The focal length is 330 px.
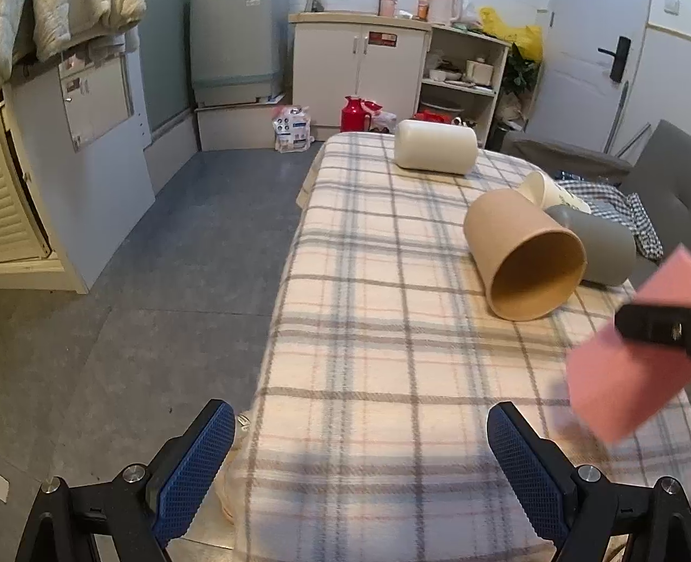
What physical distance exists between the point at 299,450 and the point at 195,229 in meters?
1.209

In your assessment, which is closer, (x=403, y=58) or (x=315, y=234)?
(x=315, y=234)

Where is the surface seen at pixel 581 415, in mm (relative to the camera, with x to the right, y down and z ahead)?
(125, 68, 133)

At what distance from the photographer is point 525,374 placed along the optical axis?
20.9cm

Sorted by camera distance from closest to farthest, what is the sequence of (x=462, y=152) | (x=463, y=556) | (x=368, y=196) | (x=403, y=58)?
(x=463, y=556) < (x=368, y=196) < (x=462, y=152) < (x=403, y=58)

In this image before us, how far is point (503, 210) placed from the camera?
0.782 ft

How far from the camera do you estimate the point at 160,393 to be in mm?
698

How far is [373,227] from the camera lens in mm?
325

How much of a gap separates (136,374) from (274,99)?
5.142 feet

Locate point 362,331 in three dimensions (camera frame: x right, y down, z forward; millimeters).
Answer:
(12, 35, 230)

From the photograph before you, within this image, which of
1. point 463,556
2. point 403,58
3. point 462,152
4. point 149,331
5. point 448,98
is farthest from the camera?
point 448,98

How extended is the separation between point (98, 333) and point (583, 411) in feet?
3.674

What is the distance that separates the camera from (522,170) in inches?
19.64

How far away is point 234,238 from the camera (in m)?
1.157

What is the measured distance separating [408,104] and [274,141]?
0.785m

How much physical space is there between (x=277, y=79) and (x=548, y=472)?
200.9 cm

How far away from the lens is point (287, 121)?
1.653 m

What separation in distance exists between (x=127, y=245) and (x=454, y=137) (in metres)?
1.240

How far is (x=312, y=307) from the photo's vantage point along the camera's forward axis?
24.4cm

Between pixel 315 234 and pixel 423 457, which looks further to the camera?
pixel 315 234

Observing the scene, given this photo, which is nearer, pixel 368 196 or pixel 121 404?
pixel 368 196

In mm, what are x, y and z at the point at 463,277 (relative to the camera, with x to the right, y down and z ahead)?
(103, -4, 281)

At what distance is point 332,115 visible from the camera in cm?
176.2
